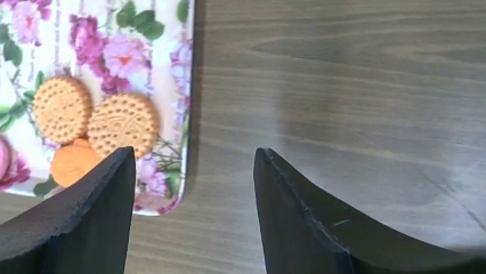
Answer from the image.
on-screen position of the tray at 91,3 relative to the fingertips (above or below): Above.
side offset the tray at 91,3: Left: 70 millimetres.
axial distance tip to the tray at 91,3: 187 millimetres.
